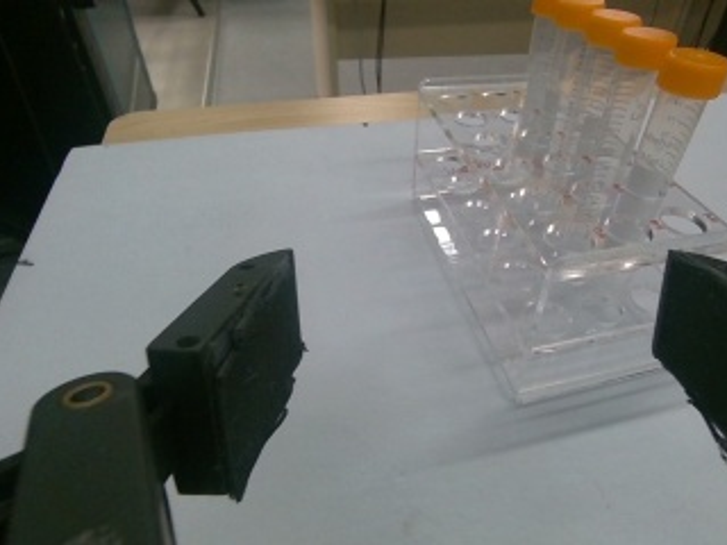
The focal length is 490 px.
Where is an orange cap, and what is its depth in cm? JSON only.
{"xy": [696, 69], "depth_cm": 15.9}
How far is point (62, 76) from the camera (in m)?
1.059
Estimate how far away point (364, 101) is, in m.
0.464
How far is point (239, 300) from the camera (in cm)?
7.6
